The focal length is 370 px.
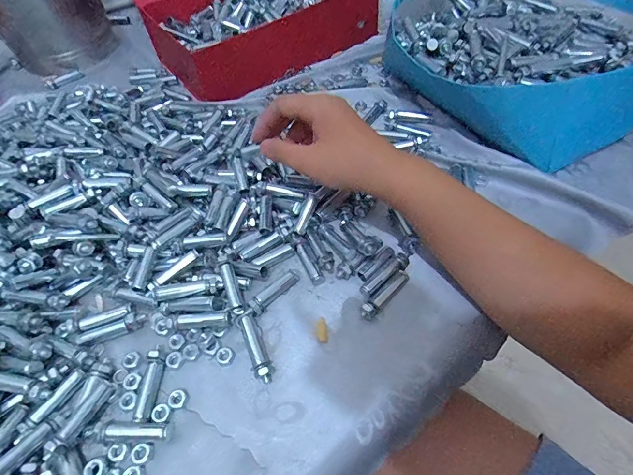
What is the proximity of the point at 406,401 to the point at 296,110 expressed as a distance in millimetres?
234

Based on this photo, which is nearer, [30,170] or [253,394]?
[253,394]

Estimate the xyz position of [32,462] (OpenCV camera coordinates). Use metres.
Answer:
(-0.189, 0.150, 0.250)

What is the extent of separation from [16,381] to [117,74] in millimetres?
459

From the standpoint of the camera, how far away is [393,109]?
45.7 cm

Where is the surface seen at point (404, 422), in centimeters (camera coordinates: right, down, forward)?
(6.3, 13.1, 26.6)

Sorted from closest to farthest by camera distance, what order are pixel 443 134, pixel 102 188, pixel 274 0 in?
1. pixel 102 188
2. pixel 443 134
3. pixel 274 0

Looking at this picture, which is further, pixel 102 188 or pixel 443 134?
pixel 443 134

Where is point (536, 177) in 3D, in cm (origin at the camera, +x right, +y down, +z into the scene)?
(21.7, -5.9, 36.8)

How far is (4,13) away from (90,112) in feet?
0.69

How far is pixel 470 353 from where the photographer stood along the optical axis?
290 mm

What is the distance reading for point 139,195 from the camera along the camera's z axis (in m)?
0.37

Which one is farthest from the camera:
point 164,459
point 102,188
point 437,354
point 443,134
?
point 443,134

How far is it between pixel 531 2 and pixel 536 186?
0.27 m

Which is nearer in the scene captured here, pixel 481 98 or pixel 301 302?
pixel 301 302

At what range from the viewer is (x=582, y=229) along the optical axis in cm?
37.1

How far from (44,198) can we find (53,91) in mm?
265

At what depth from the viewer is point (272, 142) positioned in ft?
1.04

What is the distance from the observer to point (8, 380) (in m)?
0.27

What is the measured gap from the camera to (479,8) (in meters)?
0.45

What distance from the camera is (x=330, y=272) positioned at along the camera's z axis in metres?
0.33

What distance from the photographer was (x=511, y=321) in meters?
0.29

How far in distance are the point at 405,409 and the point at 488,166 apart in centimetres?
25.7
